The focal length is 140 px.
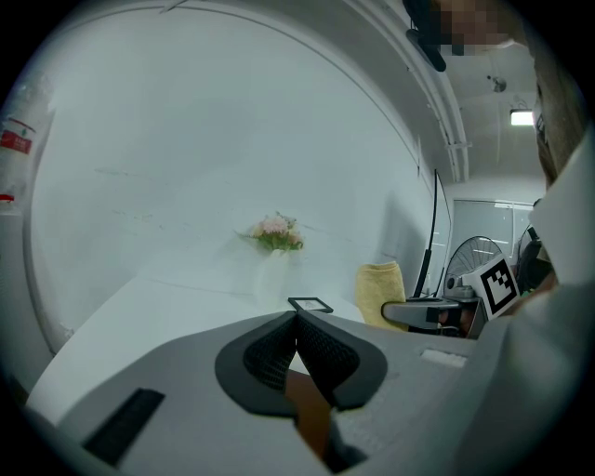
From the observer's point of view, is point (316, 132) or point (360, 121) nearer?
point (316, 132)

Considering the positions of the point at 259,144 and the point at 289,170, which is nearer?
the point at 259,144

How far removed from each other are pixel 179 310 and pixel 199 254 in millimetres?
180

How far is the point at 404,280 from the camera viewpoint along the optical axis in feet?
4.321

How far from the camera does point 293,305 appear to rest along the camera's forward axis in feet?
1.659

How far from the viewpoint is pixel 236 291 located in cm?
46.5

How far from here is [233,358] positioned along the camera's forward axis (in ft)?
0.145

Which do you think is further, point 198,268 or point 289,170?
point 289,170

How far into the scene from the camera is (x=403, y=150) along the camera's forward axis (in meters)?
1.067

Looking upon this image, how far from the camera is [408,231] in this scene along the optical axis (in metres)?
1.200

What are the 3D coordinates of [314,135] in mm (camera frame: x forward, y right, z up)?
(554, 76, 466)

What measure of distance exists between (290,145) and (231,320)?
0.636 meters

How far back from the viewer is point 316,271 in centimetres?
63.4

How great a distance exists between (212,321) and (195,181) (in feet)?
1.328

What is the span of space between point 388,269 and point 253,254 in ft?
1.378

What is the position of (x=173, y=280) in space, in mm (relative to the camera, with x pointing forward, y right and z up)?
(356, -403, -139)

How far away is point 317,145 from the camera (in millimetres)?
565

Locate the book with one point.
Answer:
(309, 416)
